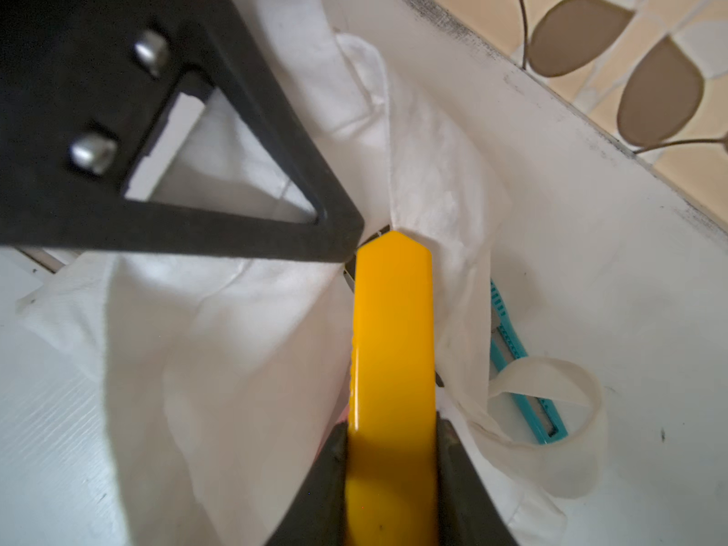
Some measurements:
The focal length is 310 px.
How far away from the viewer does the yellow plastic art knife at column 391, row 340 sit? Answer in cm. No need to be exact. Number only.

9

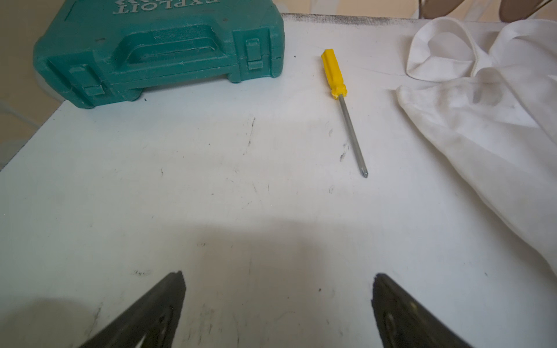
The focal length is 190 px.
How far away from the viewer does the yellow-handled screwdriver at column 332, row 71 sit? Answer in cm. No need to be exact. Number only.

22

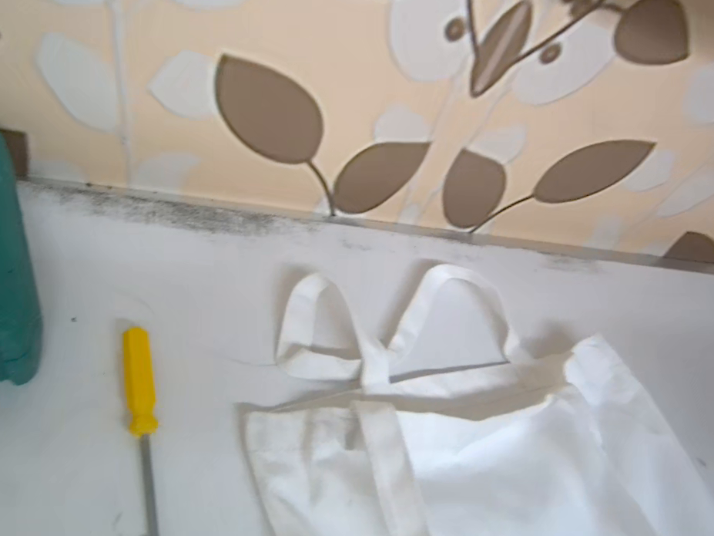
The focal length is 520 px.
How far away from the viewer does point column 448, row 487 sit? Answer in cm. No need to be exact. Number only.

36

